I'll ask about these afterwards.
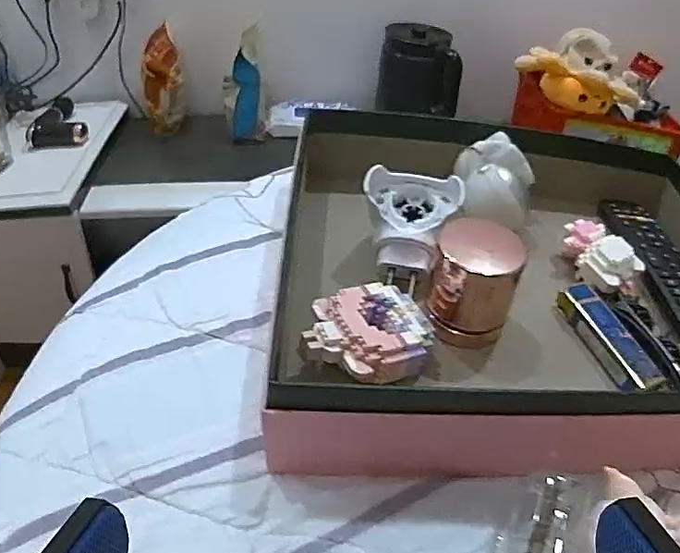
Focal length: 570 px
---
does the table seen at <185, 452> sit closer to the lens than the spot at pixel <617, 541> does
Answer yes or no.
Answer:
no
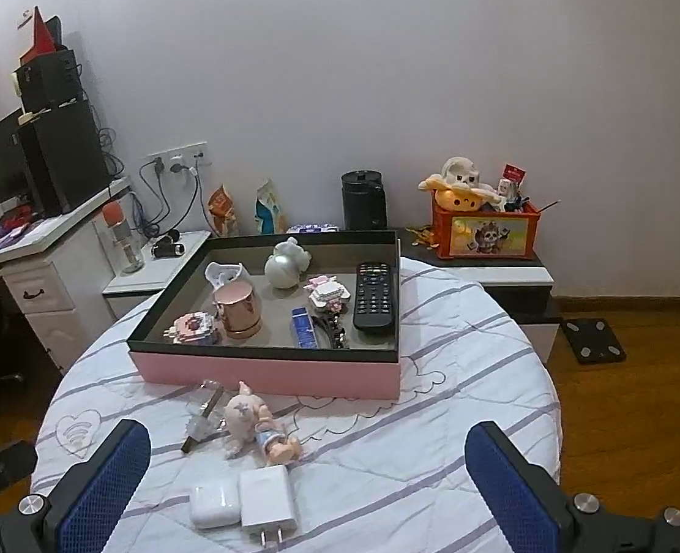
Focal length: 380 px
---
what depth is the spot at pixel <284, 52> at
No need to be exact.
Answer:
108 cm
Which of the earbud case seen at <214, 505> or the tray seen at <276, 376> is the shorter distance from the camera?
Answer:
the earbud case
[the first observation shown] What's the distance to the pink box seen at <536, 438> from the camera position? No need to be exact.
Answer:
22 cm
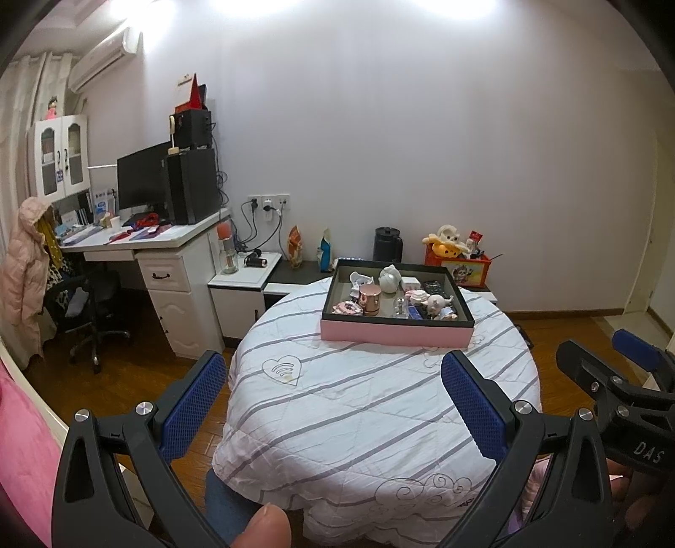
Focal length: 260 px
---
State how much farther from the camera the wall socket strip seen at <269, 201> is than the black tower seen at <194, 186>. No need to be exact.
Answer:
29 cm
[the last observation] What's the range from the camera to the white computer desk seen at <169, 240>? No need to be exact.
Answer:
95 cm
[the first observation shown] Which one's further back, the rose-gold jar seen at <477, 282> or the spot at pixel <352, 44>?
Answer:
the spot at pixel <352, 44>
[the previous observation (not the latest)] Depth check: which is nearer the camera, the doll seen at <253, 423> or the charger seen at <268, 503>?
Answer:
the charger
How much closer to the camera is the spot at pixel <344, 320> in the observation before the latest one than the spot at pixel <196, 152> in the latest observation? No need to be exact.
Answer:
63 cm
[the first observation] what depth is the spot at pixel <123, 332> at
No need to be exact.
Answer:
29 cm
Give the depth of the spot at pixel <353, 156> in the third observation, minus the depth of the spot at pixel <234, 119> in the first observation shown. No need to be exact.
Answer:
19 cm
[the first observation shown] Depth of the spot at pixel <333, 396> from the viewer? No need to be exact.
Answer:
21 cm
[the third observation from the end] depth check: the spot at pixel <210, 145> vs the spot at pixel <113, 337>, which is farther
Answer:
the spot at pixel <210, 145>
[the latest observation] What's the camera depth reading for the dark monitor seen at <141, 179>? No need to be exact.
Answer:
123 cm
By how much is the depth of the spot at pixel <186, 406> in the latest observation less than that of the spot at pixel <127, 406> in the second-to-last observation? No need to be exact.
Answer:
27 cm
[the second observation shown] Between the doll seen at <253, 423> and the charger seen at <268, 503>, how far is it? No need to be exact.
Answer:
7 cm
